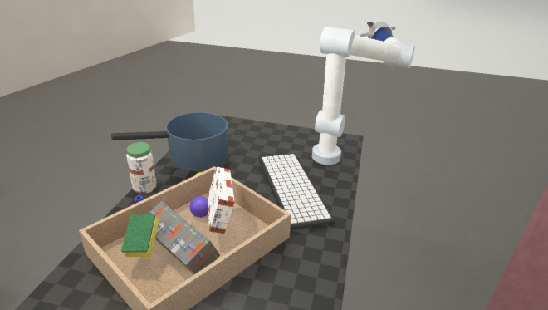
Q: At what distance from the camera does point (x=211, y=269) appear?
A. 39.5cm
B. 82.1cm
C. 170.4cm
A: B
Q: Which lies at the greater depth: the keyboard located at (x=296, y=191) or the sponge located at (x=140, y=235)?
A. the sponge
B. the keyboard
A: B
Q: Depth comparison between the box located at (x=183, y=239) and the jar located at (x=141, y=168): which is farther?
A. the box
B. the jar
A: B
